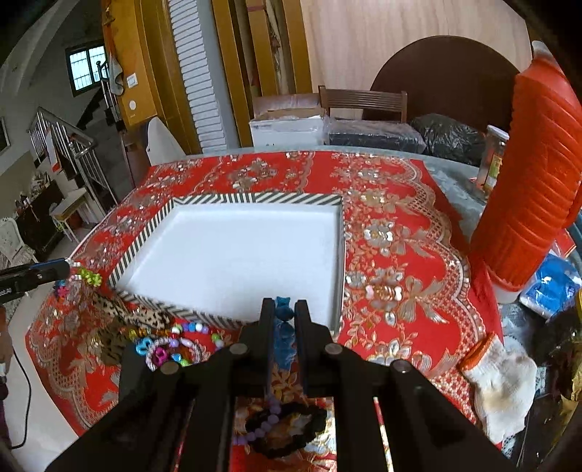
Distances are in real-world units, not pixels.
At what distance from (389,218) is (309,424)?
32.0 cm

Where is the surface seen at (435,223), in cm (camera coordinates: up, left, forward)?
(4.3, -26.5, 31.4)

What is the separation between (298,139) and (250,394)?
0.748m

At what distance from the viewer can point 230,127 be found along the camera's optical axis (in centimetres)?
116.6

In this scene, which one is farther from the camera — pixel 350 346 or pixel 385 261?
pixel 385 261

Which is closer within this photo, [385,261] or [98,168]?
[385,261]

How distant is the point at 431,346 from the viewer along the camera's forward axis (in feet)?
0.603

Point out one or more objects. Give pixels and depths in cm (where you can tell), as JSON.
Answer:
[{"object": "ribbed orange plastic bottle", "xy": [531, 181]}, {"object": "glove", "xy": [498, 378]}, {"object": "tray", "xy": [232, 254], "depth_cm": 32.0}]

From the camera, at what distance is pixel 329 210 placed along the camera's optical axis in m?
0.356

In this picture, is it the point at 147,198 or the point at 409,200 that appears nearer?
the point at 409,200

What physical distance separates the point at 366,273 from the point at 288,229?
13.7 cm

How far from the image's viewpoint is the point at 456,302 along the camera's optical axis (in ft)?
0.695

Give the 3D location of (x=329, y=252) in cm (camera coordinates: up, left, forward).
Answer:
(-0.5, -6.6, 30.0)

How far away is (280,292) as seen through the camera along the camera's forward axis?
26.4 cm

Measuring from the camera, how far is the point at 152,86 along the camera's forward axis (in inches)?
32.97

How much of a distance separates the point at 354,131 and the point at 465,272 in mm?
553

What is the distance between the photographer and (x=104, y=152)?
221.8cm

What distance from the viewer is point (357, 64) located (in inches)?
30.24
